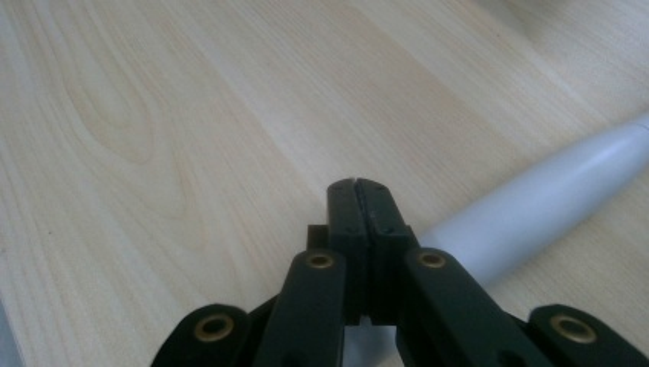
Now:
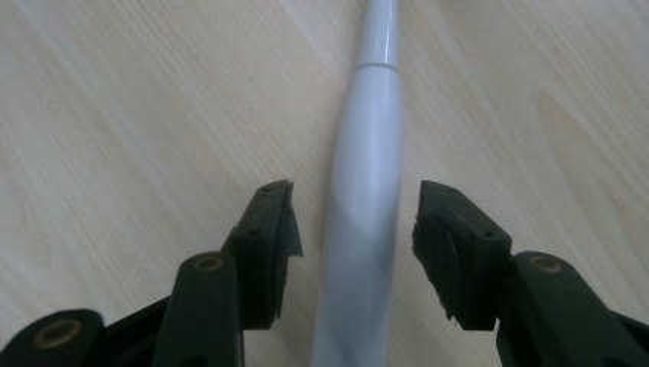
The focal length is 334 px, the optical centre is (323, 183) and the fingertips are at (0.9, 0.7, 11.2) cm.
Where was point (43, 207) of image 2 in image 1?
[204, 197]
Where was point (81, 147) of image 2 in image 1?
[243, 148]
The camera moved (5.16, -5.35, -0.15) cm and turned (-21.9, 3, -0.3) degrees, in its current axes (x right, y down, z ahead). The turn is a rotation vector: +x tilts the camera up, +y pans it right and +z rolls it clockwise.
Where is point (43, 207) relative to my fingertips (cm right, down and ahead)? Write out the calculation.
In image 1: (204, 197)
Lens distortion: small
With the camera's turn undone = (204, 197) rotated by (21.9, -3, 0.3) degrees = (176, 63)
Parallax in y = 63 - 207 = -144 px
Pixels from centre = 63 - 183 = -120 px
Depth = (focal length · move down - pixels from centre · move ahead) / parallax = (334 · (-5.35) - (-120) · (-0.15)) / (-144) = (-1786.9 - 18) / (-144) = -1804.9 / (-144) = 12.5 cm
Right of the camera = (x - centre x) · depth / focal length = (43 - 323) · 12.5 / 334 = -10.5 cm
Down from the camera = (y - centre y) · depth / focal length = (207 - 183) · 12.5 / 334 = 0.9 cm
Offset = (right, down, depth) - fingertips = (-10.5, 0.9, 12.5) - (0.9, 0.7, 11.2) = (-11.4, 0.2, 1.3) cm
Between the fingers? no
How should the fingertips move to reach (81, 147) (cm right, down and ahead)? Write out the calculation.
In image 1: (243, 148)
Lens distortion: small
With the camera's turn undone = (243, 148) rotated by (21.9, -3, 0.3) degrees = (213, 4)
Parallax in y = 4 - 147 = -143 px
Pixels from centre = 4 - 183 = -179 px
Depth = (focal length · move down - pixels from centre · move ahead) / parallax = (334 · (-5.35) - (-179) · (-0.15)) / (-143) = (-1786.9 - 26.85) / (-143) = -1813.75 / (-143) = 12.7 cm
Right of the camera = (x - centre x) · depth / focal length = (81 - 323) · 12.7 / 334 = -9.2 cm
Down from the camera = (y - centre y) · depth / focal length = (147 - 183) · 12.7 / 334 = -1.4 cm
Offset = (right, down, depth) - fingertips = (-9.2, -1.4, 12.7) - (0.9, 0.7, 11.2) = (-10.1, -2.1, 1.5) cm
Between the fingers? no
